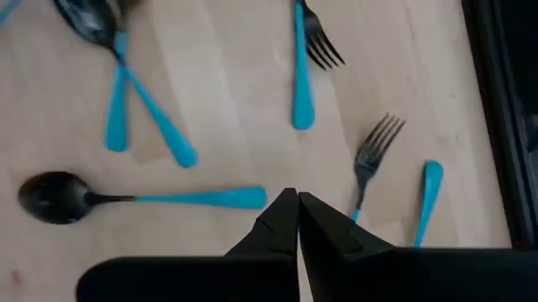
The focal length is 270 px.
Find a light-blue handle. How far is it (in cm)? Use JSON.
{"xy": [247, 198], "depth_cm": 24.4}
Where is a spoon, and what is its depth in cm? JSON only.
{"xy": [59, 200], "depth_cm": 20.9}
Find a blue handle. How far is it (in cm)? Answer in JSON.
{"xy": [183, 152], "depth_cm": 23.5}
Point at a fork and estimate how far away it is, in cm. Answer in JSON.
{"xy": [374, 147], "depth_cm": 26.7}
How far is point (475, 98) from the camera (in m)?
0.285
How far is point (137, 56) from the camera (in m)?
0.226
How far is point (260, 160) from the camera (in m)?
0.248
